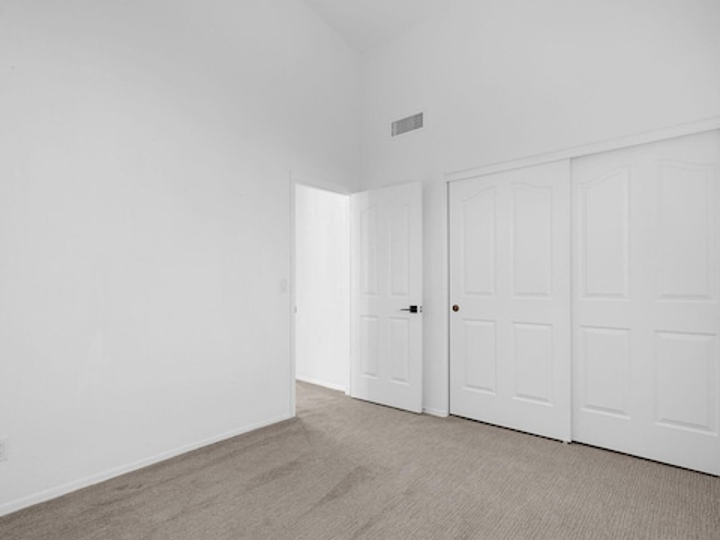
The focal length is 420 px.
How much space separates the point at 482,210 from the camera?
366 cm

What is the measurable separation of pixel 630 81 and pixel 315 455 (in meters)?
3.30

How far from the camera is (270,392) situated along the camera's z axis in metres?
3.59

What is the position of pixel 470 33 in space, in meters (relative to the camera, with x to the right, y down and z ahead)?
(0.93, -2.01, 3.73)

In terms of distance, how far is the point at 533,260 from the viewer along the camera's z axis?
3.38 m

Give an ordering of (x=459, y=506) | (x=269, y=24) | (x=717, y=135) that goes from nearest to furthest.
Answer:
(x=459, y=506) < (x=717, y=135) < (x=269, y=24)

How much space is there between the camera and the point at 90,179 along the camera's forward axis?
2577mm

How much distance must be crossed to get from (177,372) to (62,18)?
7.57ft

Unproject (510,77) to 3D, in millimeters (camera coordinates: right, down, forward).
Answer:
(1197, -1534, 3499)

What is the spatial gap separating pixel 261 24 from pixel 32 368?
3.12 m

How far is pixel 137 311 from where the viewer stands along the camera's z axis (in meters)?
2.77

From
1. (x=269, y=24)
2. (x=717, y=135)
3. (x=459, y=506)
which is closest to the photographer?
(x=459, y=506)

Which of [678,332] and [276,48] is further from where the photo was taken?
[276,48]

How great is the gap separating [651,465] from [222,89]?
4026 millimetres

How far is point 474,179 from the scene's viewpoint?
146 inches

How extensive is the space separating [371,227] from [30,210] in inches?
109

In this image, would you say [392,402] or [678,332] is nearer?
[678,332]

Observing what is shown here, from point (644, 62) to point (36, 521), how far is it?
4465mm

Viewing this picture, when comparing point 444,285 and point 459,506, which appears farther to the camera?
point 444,285

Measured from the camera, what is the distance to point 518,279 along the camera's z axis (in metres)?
3.45

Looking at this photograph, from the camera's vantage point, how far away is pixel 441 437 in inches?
129

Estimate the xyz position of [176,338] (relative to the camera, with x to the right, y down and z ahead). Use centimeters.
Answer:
(-132, 49, 297)

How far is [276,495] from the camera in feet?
7.70
